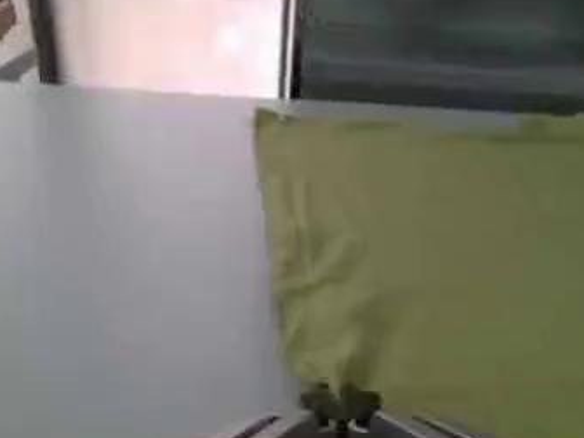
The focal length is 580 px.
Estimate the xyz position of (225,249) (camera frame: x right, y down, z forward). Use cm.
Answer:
(-3.8, 1.8, 33.1)

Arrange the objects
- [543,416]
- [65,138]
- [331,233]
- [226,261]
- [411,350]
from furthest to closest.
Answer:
1. [65,138]
2. [331,233]
3. [226,261]
4. [411,350]
5. [543,416]

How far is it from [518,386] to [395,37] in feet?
4.079

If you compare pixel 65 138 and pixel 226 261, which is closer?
pixel 226 261

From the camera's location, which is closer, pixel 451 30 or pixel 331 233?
pixel 331 233

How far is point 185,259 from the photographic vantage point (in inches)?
12.51

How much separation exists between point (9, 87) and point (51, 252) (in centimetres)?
36.0

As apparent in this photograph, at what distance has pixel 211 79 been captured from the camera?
1.728 meters

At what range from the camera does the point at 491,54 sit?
128.9cm

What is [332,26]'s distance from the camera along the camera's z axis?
1.425 m

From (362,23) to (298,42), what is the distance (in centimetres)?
49.9

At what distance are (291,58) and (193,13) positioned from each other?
73.5cm

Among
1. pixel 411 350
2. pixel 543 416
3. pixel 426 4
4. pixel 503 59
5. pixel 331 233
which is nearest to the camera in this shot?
pixel 543 416

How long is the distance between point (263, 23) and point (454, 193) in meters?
1.351

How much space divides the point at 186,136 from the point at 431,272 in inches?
10.53

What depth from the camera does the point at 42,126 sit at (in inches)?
19.72

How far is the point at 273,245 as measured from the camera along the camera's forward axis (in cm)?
33.5

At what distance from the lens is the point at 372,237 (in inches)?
13.93

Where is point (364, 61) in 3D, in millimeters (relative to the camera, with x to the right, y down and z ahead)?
(141, -304, 1138)

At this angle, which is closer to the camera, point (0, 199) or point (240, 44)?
point (0, 199)

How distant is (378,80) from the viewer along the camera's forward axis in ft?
3.694

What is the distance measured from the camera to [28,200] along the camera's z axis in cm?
37.2

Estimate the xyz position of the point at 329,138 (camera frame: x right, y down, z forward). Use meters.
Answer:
(0.034, -0.072, 0.521)
